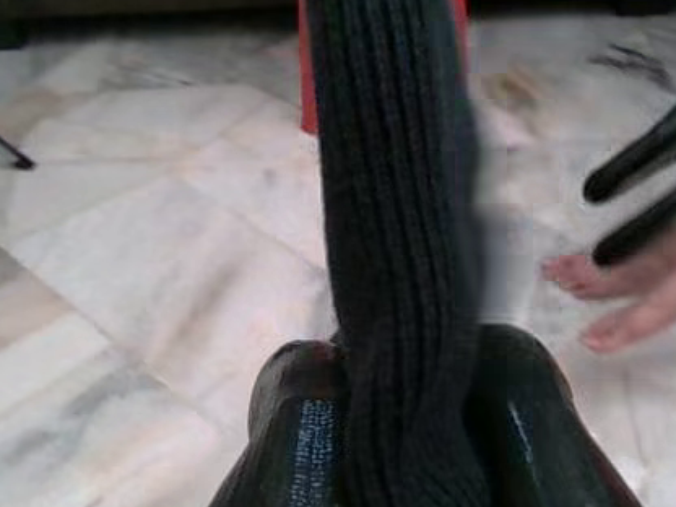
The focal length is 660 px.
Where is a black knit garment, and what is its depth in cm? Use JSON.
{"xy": [395, 121], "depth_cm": 6.2}
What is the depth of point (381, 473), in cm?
6.1
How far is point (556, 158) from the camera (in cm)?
123.8
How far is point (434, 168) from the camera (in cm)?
6.2
